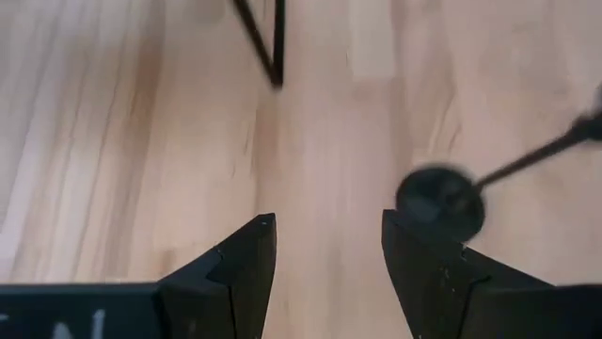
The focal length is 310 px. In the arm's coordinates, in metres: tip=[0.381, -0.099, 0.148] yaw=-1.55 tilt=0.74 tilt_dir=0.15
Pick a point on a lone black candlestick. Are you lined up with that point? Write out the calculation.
Lone black candlestick: at (440, 201)
Going straight down, the gripper lands at: (339, 265)
Gap right in the image ≈ 0.084 m
Gap up in the image ≈ 0.046 m
Image right, in the arm's axes = (cos(yaw), sin(yaw)) = (cos(-1.55), sin(-1.55)) = (0.021, -1.000)
Image up, in the arm's axes = (-sin(yaw), cos(yaw)) = (1.000, 0.021)
Move = gap right × image right + gap up × image up = 0.084 × (0.021, -1.000) + 0.046 × (1.000, 0.021) = (0.048, -0.083) m
Target = tip + move = (0.381, -0.099) + (0.048, -0.083) = (0.429, -0.182) m
Length of the move = √(0.048² + (-0.083)²) = 0.096 m
Lined up (within 0.02 m)? 0.096 ≥ 0.02, so no
